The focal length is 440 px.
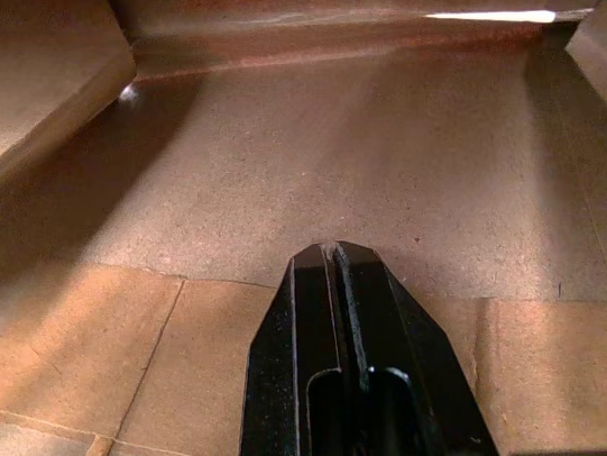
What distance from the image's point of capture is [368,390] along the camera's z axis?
0.207ft

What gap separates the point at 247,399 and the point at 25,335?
3.08 inches

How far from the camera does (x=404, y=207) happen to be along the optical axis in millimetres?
114

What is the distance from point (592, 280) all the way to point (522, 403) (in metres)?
0.033

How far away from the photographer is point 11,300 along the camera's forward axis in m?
0.114

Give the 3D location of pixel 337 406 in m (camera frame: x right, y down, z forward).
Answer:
(0.005, 0.025, 0.062)

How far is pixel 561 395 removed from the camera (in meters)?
0.086

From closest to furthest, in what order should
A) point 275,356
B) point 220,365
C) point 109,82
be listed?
point 275,356
point 220,365
point 109,82

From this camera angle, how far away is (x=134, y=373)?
0.099 m

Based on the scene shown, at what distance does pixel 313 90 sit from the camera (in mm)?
142

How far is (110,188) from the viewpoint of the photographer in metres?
0.134

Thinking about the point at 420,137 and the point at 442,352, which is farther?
the point at 420,137

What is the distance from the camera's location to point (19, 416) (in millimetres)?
95

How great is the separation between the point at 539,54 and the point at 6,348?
0.165 m

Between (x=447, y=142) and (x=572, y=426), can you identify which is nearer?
(x=572, y=426)

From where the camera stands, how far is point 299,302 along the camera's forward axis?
0.243 ft

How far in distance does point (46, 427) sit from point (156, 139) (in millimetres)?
88

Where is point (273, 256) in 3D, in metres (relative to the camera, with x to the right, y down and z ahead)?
(-0.008, 0.007, 0.112)

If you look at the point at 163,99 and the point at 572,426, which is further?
the point at 163,99

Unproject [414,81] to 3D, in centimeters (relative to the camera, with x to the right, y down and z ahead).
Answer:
(3.3, -4.4, 13.5)

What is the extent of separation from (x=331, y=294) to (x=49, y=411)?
0.071 m

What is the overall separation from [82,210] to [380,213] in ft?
0.290

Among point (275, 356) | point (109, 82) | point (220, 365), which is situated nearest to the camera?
point (275, 356)
